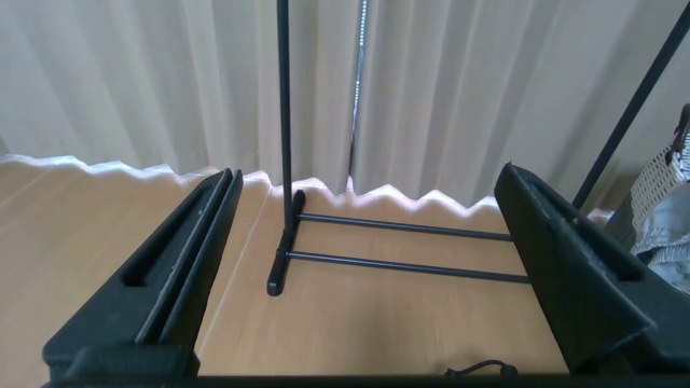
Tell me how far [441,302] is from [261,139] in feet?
2.455

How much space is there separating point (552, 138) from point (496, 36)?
357mm

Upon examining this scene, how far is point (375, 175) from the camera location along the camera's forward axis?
1.211 m

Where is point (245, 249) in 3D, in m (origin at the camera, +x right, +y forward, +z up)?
(-0.289, 1.038, -0.168)

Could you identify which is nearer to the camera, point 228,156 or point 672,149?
point 672,149

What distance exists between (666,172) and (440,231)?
56.7 cm

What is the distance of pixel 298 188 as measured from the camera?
126.4 cm

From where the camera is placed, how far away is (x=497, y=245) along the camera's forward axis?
1.100m

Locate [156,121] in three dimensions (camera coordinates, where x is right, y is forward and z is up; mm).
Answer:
(-612, 1153, 232)

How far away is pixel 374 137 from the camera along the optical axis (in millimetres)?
1110

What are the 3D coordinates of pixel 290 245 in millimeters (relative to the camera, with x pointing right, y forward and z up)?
(-155, 1030, -154)

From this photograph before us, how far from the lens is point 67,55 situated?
106.4 cm

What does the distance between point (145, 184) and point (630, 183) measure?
1611 millimetres

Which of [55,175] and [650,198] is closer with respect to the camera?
[650,198]

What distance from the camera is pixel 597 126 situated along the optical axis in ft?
3.297

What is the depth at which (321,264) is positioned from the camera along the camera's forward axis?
3.298ft

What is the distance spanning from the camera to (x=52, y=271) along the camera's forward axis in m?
0.960

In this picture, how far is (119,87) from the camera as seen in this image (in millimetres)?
1099

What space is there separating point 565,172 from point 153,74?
1.298m

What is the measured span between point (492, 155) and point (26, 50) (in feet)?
4.779

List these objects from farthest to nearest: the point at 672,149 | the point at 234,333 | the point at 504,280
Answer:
the point at 504,280
the point at 234,333
the point at 672,149

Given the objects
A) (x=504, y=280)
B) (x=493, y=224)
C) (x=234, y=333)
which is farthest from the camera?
(x=493, y=224)

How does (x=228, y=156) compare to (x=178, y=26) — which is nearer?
(x=178, y=26)
